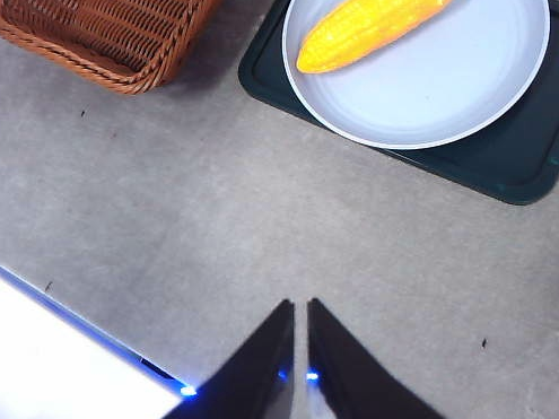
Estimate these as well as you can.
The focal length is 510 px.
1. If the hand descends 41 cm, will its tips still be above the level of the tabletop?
no
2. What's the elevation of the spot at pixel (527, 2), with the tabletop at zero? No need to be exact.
about 2 cm
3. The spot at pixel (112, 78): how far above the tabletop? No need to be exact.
about 6 cm
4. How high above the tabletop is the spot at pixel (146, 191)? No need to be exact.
about 0 cm
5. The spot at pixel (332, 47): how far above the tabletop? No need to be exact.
about 4 cm
